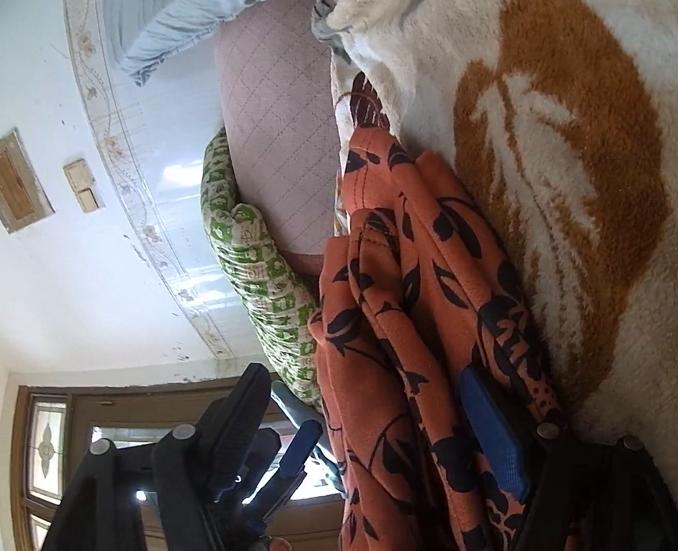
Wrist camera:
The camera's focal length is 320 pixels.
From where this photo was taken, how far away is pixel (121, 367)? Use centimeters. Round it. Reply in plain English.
Pixel (121, 367) appears at a camera distance of 142 cm.

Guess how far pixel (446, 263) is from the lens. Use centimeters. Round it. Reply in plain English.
Looking through the camera, pixel (446, 263) is about 11 cm away.

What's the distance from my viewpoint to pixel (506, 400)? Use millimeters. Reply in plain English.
Looking through the camera, pixel (506, 400) is about 85 mm away.

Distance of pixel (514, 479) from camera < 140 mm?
Yes.

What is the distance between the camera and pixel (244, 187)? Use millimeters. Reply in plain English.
Looking through the camera, pixel (244, 187) is about 522 mm away.

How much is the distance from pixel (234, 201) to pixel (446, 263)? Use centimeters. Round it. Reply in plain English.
Pixel (446, 263) lies at a distance from pixel (234, 201) of about 50 cm.

